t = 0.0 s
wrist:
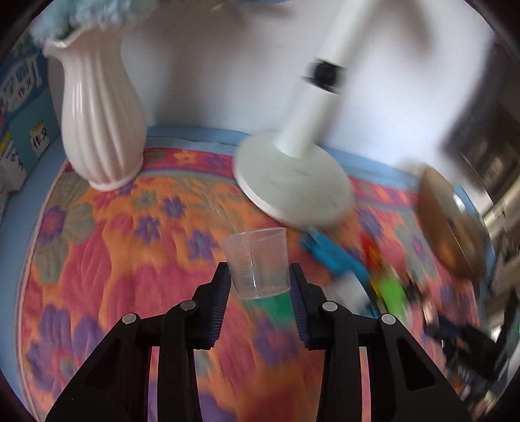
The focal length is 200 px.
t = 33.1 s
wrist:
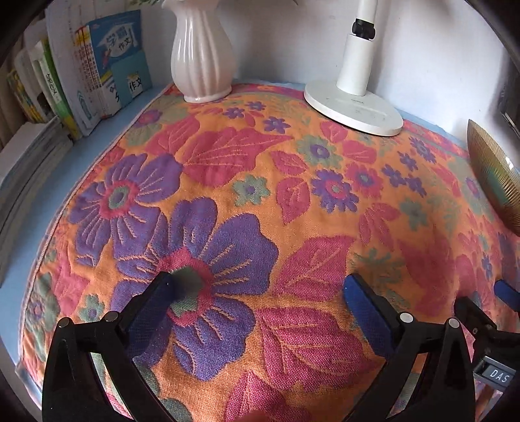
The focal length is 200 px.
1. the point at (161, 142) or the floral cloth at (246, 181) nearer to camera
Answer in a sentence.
That would be the floral cloth at (246, 181).
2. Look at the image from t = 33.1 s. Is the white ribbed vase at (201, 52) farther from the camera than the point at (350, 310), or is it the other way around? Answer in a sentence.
I think the white ribbed vase at (201, 52).
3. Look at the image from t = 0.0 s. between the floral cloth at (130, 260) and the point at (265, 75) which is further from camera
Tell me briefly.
The point at (265, 75), by depth.
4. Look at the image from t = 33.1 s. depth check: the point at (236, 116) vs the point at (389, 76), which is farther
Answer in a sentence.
I'd go with the point at (389, 76).
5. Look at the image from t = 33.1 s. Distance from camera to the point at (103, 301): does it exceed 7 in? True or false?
false
